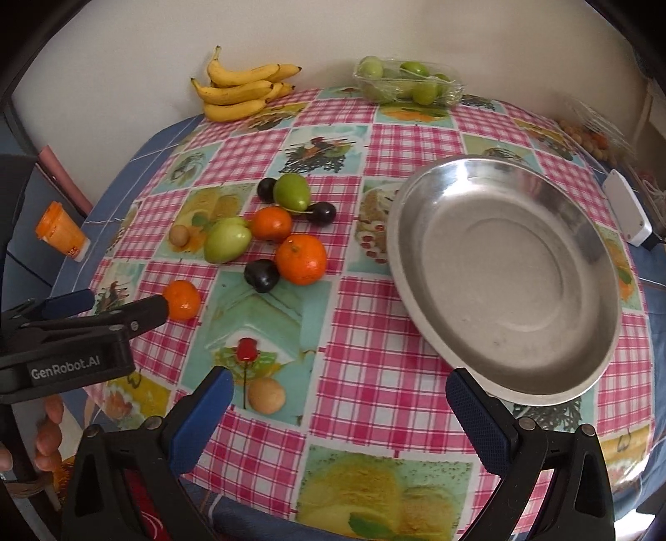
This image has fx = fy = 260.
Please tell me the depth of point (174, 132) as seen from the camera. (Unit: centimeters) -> 47.3 cm
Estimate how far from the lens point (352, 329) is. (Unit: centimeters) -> 18.5 cm
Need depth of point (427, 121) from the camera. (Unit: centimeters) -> 29.0 cm
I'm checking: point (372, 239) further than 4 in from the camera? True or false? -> true
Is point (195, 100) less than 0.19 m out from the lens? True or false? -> false
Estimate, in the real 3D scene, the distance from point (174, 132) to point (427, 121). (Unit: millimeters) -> 619 mm
